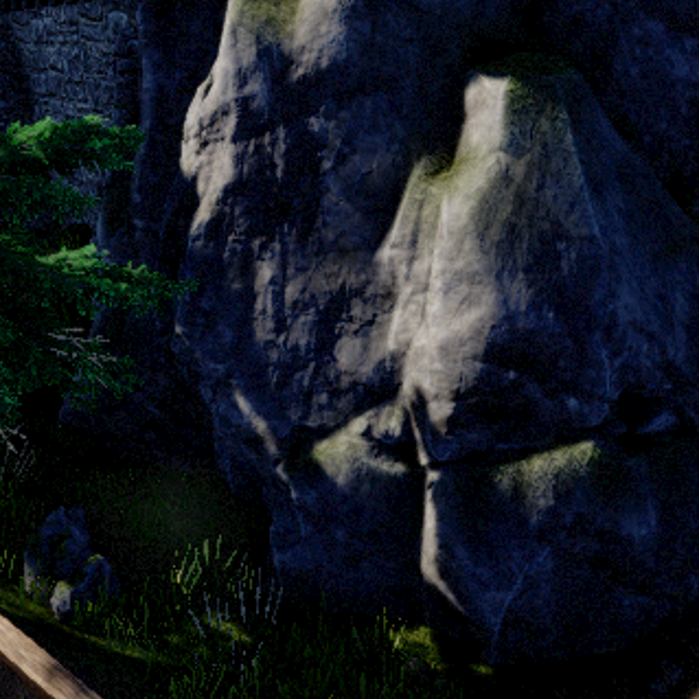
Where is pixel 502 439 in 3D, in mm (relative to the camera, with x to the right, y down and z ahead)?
(1686, 957, 7856)

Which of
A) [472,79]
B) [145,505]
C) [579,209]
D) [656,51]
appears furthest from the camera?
[145,505]

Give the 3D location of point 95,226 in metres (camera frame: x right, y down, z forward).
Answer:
(-4.87, -2.38, 13.24)

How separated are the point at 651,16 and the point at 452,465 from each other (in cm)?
634

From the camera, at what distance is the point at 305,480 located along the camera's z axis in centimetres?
865

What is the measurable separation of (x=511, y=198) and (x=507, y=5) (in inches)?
112

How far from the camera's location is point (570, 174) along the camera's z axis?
24.8 ft

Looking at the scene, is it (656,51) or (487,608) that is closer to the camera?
(487,608)

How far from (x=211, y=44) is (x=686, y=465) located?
8.87 m

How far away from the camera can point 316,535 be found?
28.6ft

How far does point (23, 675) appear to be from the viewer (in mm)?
4477

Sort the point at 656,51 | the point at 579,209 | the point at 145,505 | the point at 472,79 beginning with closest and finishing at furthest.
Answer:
the point at 579,209
the point at 472,79
the point at 656,51
the point at 145,505

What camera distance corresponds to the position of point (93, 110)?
49.4 feet

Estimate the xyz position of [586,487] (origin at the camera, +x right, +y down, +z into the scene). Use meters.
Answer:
(2.49, 1.42, 7.57)

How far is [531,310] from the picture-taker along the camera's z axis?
7614 millimetres

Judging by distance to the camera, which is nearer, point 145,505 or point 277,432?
point 277,432

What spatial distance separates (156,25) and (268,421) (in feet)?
21.8

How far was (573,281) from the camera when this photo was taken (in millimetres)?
7544

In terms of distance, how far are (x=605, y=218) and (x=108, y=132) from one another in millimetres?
5920

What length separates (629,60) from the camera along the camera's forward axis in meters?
8.80

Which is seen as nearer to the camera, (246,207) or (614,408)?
(614,408)

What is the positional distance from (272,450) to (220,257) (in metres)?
2.56

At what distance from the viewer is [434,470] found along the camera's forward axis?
26.9 ft
